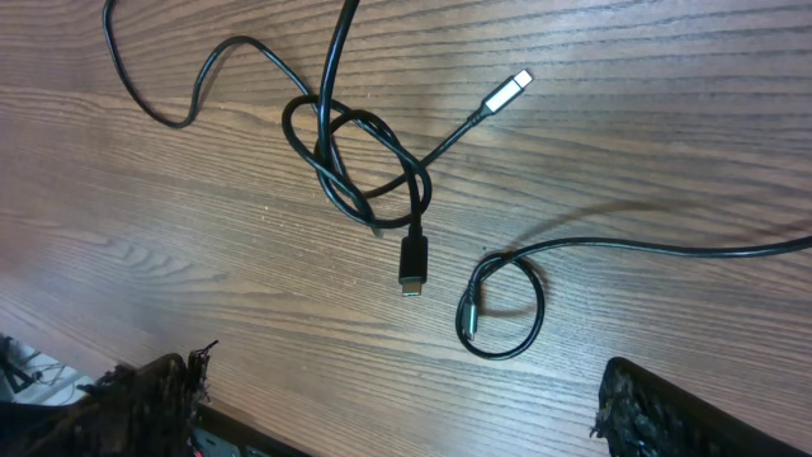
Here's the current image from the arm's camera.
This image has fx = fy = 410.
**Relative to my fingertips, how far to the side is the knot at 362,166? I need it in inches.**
1.2 inches left

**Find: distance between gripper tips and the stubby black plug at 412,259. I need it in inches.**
3.4 inches

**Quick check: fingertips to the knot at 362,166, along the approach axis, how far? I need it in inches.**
8.4 inches

